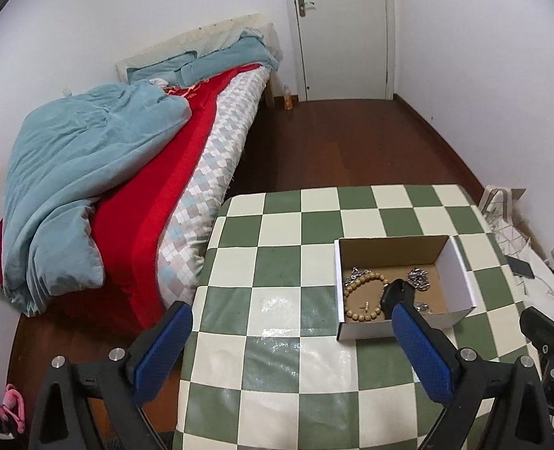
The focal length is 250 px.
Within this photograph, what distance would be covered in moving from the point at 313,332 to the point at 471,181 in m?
1.323

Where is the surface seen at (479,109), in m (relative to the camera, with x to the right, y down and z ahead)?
(1.033, -0.614, 0.827)

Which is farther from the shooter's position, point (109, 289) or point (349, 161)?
point (349, 161)

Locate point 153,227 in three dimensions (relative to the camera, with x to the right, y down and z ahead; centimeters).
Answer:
(-24.2, 0.4, 43.3)

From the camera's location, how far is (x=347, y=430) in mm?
207

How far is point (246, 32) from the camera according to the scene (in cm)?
155.1

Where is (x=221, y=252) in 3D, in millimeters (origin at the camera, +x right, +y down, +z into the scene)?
(-101, 48, 431)

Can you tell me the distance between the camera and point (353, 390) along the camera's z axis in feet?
0.799

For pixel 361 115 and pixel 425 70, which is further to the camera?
pixel 361 115

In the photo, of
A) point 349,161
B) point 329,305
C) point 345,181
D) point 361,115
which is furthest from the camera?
point 361,115

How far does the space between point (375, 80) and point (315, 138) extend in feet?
3.486

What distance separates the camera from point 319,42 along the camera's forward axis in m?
1.672

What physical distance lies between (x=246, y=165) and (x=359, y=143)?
0.737 m

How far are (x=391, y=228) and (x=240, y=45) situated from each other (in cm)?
193.2

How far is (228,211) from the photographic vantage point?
1.658ft

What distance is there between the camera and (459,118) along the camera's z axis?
103.9 centimetres

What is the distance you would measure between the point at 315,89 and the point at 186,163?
75.06 inches

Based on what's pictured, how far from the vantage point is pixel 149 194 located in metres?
0.513

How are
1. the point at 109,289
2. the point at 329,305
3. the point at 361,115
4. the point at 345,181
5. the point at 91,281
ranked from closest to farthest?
the point at 329,305
the point at 91,281
the point at 109,289
the point at 345,181
the point at 361,115

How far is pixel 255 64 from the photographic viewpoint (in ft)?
4.950

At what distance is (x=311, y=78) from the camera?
1.944 meters

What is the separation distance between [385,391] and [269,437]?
15.7 centimetres

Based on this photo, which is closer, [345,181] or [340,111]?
[345,181]
